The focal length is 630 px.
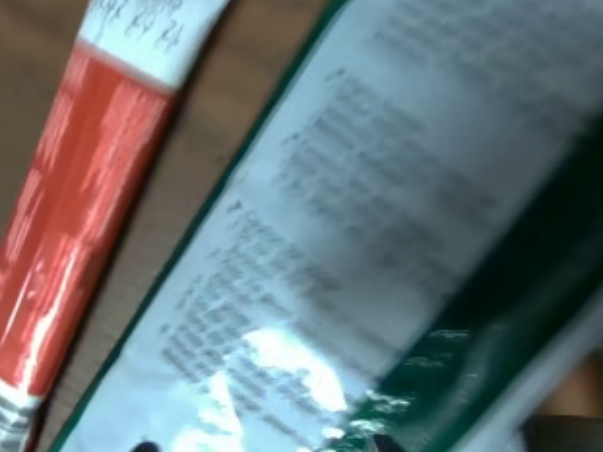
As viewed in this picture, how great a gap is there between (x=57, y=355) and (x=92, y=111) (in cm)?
6.2

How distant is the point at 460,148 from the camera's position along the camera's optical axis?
0.403 feet

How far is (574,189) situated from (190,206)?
3.19 inches

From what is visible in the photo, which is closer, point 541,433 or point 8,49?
point 541,433

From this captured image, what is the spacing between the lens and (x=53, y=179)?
0.145m

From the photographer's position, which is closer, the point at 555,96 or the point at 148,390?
the point at 555,96

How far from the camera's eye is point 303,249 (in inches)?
5.12

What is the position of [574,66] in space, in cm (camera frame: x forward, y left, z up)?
(11.9, -4.9, 2.8)

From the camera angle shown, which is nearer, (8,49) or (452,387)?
(452,387)

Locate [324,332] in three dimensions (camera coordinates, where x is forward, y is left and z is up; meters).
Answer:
(0.129, -0.005, -0.022)

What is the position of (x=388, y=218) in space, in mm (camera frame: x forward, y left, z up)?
(126, -17, 1)

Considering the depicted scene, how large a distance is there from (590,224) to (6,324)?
5.23 inches

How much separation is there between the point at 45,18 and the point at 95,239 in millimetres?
57

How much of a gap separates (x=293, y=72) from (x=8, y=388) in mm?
105

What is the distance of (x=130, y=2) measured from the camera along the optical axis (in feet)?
0.451

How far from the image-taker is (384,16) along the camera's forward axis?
0.128 meters

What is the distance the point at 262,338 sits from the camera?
133 mm

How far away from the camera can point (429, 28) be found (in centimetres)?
12.5

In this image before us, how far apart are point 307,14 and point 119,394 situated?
3.78 inches

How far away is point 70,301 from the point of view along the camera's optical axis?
147 millimetres

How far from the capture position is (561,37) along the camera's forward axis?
0.119 m
